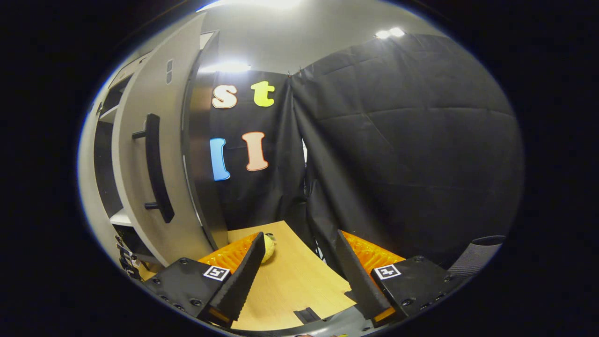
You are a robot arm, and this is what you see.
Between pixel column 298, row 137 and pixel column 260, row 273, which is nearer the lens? pixel column 260, row 273
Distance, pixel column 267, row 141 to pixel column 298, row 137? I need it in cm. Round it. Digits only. 24
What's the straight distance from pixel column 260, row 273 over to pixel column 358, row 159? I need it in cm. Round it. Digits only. 73
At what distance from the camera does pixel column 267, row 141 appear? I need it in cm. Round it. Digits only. 108
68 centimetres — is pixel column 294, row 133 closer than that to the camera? no
